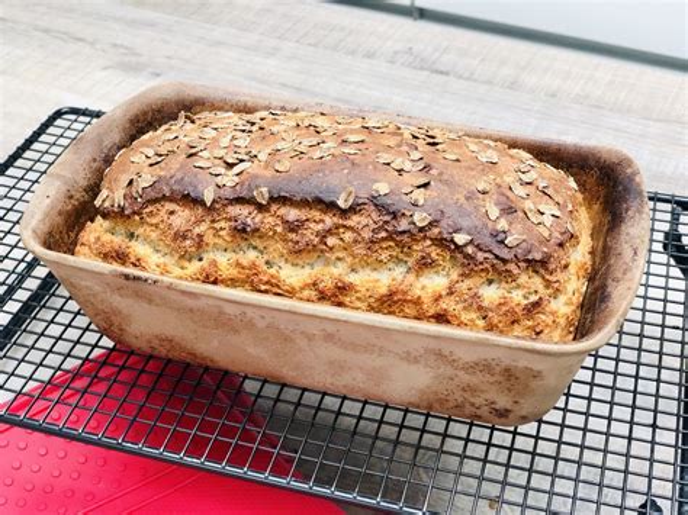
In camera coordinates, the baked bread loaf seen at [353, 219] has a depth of 59.2 cm.
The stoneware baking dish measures 12.4 cm across.
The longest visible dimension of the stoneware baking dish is 26.7 cm.
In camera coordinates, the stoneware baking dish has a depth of 55.7 cm.
